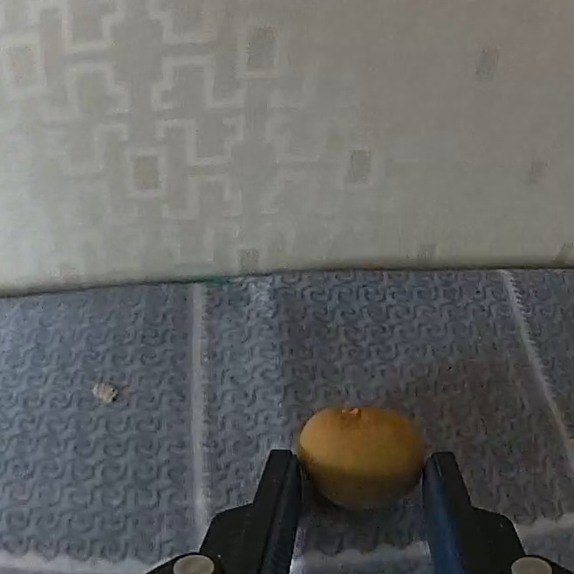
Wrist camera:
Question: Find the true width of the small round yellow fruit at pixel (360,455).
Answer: That'd be about 28 millimetres.

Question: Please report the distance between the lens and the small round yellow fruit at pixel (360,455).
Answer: Around 116 millimetres.

